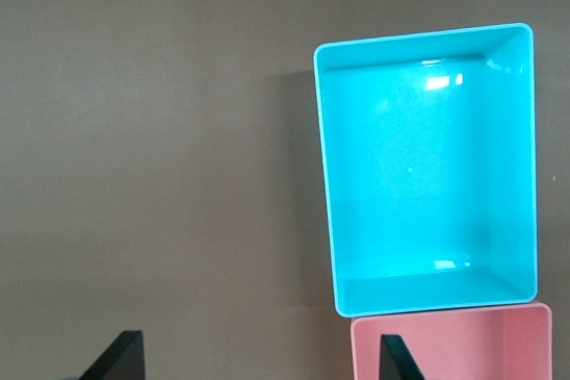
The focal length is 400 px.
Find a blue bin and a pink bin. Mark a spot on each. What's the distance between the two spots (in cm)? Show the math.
Blue bin: pixel (426, 114), depth ≈ 54.0 cm
Pink bin: pixel (491, 351), depth ≈ 58.2 cm
Difference across the image ≈ 35.4 cm
Depth difference = 58.2 − 54.0 = 4.2 cm
Distance = √(difference across the image² + depth difference²) = √(35.4² + 4.2²) = 35.6 cm
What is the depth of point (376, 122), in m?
0.544
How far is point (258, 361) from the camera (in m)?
0.604
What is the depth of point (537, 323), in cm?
49.2
